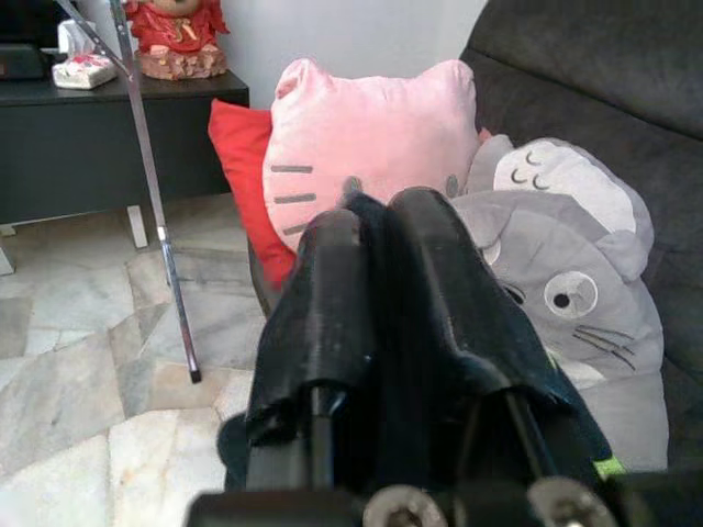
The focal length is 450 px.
Along the viewing direction, how far away is the thin metal pole at column 155, row 187 in metres?
From the lens, the thin metal pole at column 155, row 187 is about 1.007 meters away.
the camera and pixel column 350, row 90 less than 1.8 meters apart? (Y/N)
Y.
ok so pixel column 483, row 21 and pixel column 629, row 268, which one is further away from the camera in this shot
Of the two, pixel column 483, row 21 and pixel column 629, row 268, the farther is pixel column 483, row 21.
How far back from the lens is pixel column 214, row 48 in metres?
The distance between the lens and pixel column 214, row 48 is 1.387 meters.
How far would I have to move to get from pixel column 629, row 268 to the thin metal pole at column 155, row 187 in a straight line in metres?
The estimated distance from the thin metal pole at column 155, row 187 to pixel column 629, row 268 is 0.928 meters.
camera to pixel column 230, row 342 distance pls
Answer in metres.
Pixel column 230, row 342 has a depth from the camera of 1.239 meters.
Checking: how far is pixel column 35, row 410 from pixel column 214, row 48 in metres?
Going straight from pixel column 35, row 410 to pixel column 214, row 48 covers 1.110 meters.
From where this photo was taken, how far away is pixel column 35, row 410 in metres?
From where the picture was taken, pixel column 35, row 410 is about 1.025 meters away.
